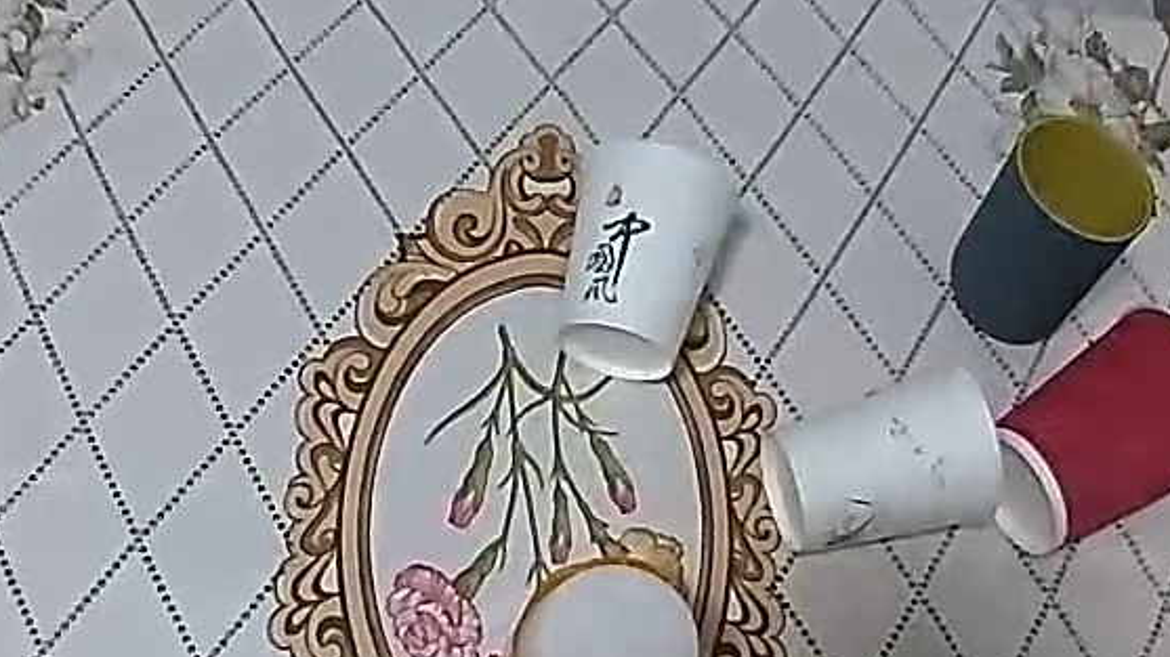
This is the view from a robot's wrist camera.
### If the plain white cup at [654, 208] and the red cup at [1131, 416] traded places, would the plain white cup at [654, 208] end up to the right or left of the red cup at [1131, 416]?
Right.

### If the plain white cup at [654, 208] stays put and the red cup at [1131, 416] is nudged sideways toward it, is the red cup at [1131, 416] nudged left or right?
Left.

